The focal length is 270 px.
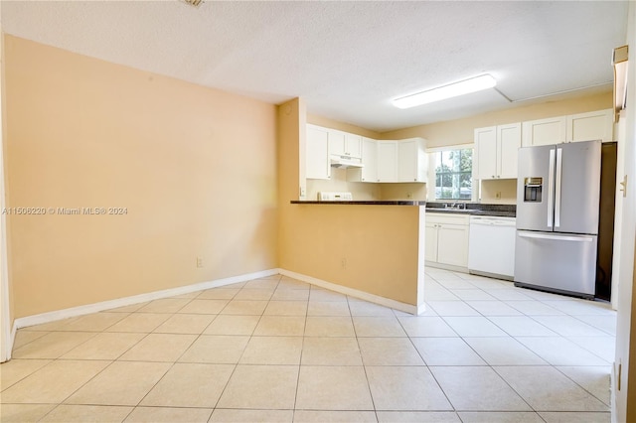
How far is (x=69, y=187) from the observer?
261 cm

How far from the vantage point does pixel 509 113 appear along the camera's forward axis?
167 inches

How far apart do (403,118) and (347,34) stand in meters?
2.83

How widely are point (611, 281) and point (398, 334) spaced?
2.64 meters

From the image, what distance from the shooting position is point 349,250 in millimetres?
3289

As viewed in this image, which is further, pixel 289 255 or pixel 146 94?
pixel 289 255

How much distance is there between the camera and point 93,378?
1.71 m

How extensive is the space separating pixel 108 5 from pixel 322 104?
2691 millimetres

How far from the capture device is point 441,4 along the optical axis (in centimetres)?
198

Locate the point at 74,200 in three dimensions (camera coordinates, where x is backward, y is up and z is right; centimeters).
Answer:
(-264, 11, -238)

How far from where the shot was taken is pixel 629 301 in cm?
102

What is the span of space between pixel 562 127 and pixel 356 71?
2956mm

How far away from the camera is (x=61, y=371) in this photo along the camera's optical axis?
1.78 meters

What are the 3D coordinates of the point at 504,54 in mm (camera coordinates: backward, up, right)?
(-2637, 1534, 1815)

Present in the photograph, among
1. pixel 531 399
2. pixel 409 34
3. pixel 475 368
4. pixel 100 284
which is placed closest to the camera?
pixel 531 399

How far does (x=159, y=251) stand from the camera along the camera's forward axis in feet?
10.3

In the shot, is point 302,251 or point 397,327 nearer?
point 397,327

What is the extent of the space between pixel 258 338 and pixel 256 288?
1332 mm

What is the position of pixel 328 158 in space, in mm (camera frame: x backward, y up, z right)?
(-4516, 887, 174)

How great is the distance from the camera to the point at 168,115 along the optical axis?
317 centimetres

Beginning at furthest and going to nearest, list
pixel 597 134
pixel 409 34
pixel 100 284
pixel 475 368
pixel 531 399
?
1. pixel 597 134
2. pixel 100 284
3. pixel 409 34
4. pixel 475 368
5. pixel 531 399

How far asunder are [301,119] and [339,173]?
1.63 m

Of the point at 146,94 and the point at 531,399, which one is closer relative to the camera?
the point at 531,399
